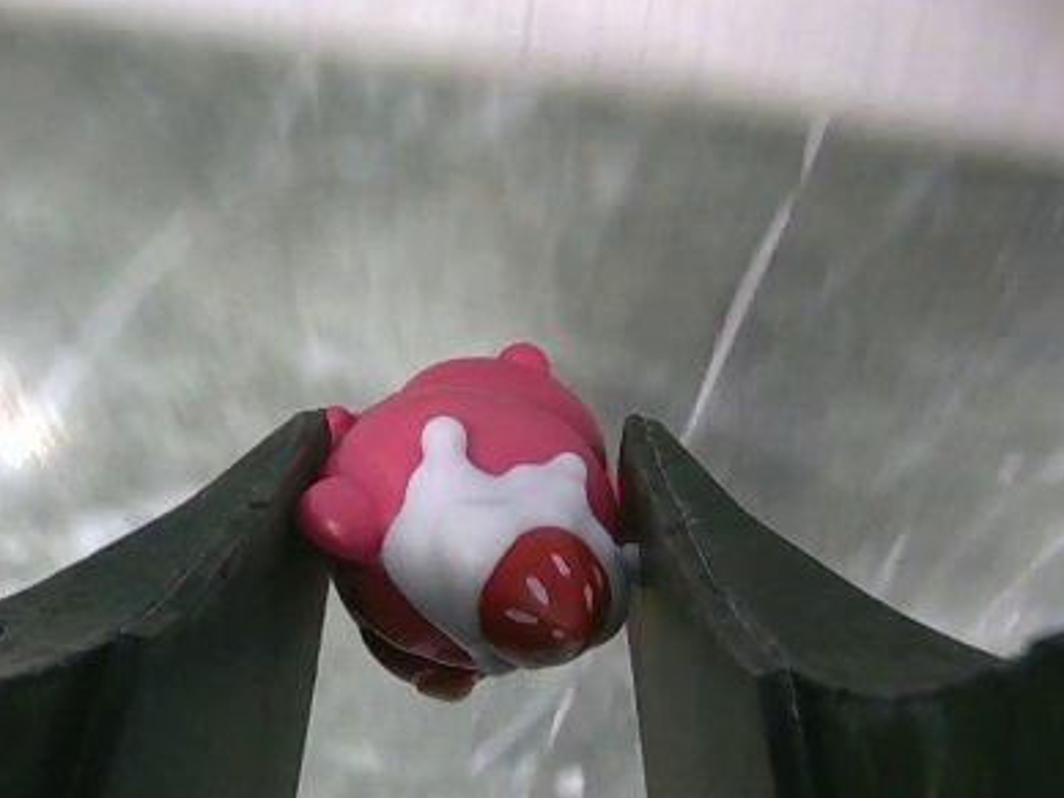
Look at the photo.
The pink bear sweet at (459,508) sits 117 mm from the camera.
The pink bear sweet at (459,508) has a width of 35 mm.
